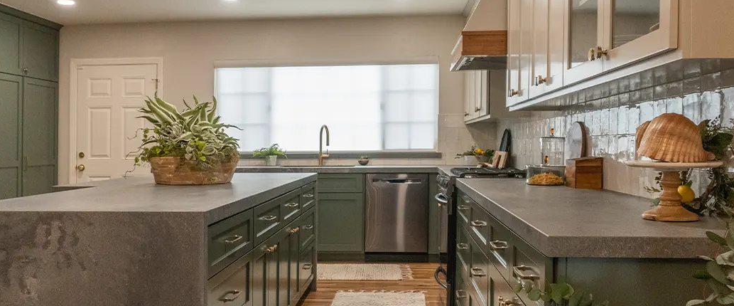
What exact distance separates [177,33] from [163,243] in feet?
15.7

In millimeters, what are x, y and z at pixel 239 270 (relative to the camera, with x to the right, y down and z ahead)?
(-478, 439, 2143)

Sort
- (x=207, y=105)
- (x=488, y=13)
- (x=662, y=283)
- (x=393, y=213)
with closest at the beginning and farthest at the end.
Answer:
(x=662, y=283), (x=207, y=105), (x=488, y=13), (x=393, y=213)

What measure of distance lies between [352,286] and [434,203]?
1.27m

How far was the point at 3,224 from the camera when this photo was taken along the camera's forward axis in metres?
1.71

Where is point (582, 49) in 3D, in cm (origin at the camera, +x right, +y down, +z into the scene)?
(73, -35, 201)

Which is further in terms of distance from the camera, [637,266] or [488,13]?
[488,13]

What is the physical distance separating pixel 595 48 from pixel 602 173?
0.99 meters

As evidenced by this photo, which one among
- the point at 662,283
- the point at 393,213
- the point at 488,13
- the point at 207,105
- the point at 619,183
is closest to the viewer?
the point at 662,283

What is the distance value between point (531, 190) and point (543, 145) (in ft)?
3.84

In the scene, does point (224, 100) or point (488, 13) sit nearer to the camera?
point (488, 13)

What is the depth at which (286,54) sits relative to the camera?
5934mm

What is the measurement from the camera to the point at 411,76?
592cm

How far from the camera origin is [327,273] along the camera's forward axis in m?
4.74

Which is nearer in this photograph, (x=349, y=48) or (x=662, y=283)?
(x=662, y=283)

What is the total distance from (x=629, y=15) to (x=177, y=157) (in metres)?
2.01

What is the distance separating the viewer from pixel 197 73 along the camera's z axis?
19.7 ft

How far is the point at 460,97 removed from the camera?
5850 mm

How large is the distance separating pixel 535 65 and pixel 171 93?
14.5 feet

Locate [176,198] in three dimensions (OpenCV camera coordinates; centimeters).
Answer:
(-69, 17, 208)

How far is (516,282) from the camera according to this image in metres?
1.69

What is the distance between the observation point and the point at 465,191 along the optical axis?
288 centimetres

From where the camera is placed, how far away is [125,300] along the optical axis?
1.71 meters
